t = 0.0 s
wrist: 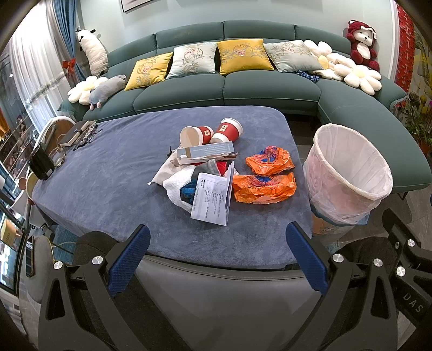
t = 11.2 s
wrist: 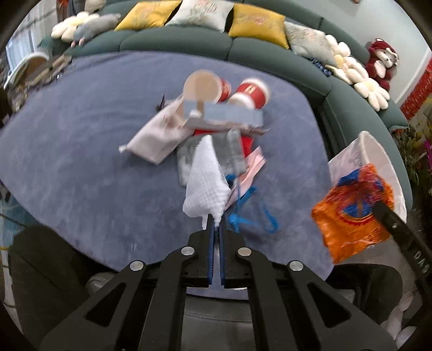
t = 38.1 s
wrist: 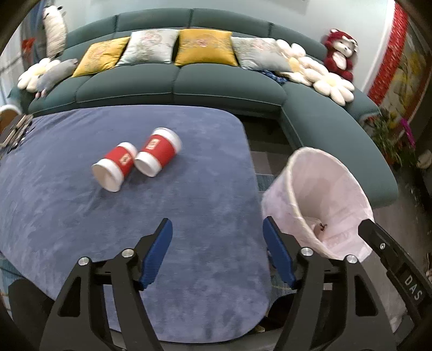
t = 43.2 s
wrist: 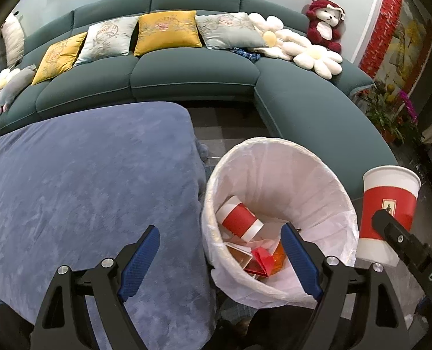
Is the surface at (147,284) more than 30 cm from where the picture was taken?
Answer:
No.
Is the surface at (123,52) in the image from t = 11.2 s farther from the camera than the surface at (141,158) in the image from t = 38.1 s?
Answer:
Yes.
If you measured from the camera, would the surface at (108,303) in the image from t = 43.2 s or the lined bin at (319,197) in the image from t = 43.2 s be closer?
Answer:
The surface at (108,303) in the image from t = 43.2 s.
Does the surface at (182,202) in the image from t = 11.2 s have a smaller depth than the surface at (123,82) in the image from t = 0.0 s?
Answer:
Yes.
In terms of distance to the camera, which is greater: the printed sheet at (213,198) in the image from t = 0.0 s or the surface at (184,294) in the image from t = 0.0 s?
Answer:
The printed sheet at (213,198) in the image from t = 0.0 s.
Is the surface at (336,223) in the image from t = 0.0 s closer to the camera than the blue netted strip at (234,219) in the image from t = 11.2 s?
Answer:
No.
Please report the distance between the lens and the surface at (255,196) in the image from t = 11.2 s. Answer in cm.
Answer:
Approximately 24.2 cm.
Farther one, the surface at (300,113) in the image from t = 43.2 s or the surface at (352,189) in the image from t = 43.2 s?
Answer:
The surface at (300,113) in the image from t = 43.2 s.
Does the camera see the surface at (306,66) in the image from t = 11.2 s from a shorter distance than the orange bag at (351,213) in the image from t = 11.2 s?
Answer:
No.
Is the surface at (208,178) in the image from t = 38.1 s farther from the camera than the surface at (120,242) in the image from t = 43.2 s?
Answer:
Yes.
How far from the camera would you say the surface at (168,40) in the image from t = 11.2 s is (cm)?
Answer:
Approximately 70.8 cm.
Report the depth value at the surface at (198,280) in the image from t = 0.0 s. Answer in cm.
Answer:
Approximately 24.6 cm.
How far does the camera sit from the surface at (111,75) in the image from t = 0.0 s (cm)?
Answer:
Approximately 139.2 cm.
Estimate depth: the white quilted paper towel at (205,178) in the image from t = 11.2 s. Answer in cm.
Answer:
Approximately 13.0 cm.
